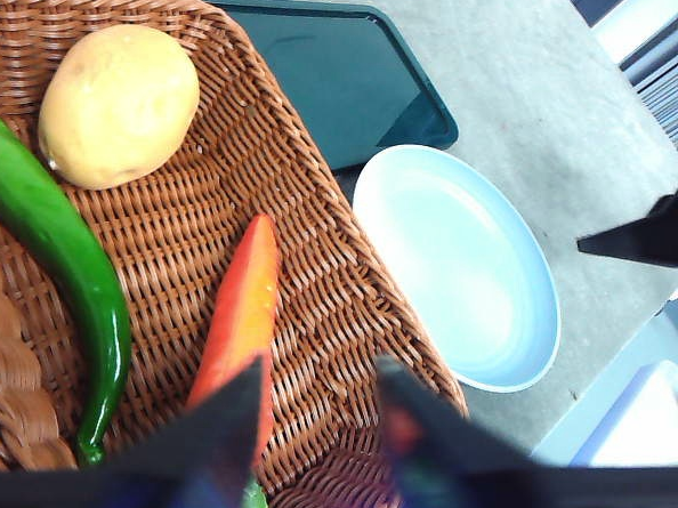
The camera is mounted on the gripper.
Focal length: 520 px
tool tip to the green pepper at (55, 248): 0.146m
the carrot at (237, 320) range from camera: 0.249m
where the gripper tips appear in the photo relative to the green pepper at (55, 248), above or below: Below
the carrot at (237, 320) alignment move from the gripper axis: Left by 0.040m, down by 0.041m
